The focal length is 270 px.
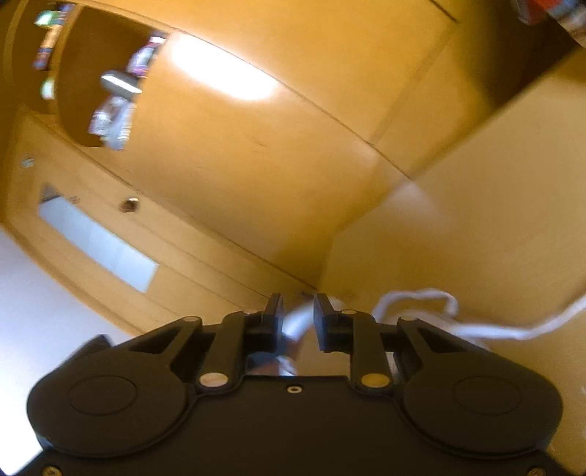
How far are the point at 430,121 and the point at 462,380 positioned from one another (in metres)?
0.572

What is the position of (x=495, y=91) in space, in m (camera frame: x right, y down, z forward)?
(0.503, -0.385, 0.457)

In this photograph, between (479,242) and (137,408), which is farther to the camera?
(479,242)

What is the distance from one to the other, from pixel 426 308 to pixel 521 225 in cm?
14.1

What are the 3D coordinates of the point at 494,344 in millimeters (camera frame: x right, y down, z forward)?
(174, 86, 177)

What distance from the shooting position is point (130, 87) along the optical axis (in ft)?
1.968

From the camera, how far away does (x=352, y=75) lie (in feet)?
1.445

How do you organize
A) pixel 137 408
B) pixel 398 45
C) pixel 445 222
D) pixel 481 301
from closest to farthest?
pixel 137 408 < pixel 481 301 < pixel 445 222 < pixel 398 45

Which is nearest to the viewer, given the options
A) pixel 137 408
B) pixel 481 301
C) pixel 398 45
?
pixel 137 408

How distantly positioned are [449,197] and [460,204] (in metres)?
0.026

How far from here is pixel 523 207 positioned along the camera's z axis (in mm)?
199

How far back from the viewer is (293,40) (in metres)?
0.407

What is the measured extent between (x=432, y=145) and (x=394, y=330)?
1.797 feet

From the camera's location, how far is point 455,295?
24.5 centimetres

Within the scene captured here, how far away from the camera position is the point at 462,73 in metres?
0.440

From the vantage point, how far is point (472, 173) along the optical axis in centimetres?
28.9

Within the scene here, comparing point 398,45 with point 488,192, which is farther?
point 398,45

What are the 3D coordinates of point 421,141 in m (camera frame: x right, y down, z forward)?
(0.269, -0.221, 0.501)

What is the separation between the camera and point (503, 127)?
25.4cm

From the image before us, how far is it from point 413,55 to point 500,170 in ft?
1.167

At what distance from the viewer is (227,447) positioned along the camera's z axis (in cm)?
4.0

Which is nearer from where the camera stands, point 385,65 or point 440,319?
point 440,319

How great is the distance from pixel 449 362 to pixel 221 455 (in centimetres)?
6.2
